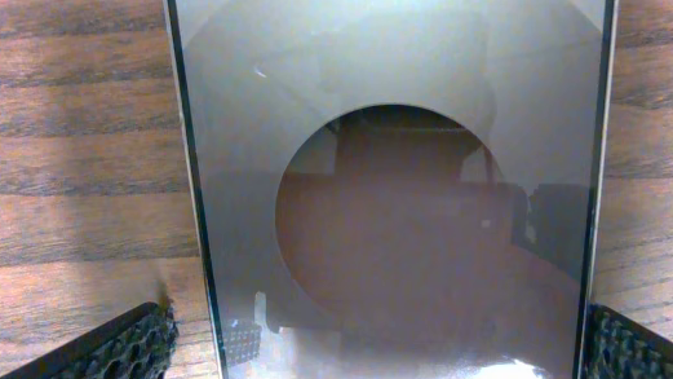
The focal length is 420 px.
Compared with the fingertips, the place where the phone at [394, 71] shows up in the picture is higher.
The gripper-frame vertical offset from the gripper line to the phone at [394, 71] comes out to 56 mm up.
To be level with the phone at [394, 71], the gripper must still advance 10 mm.
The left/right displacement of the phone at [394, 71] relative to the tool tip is 4 mm right.
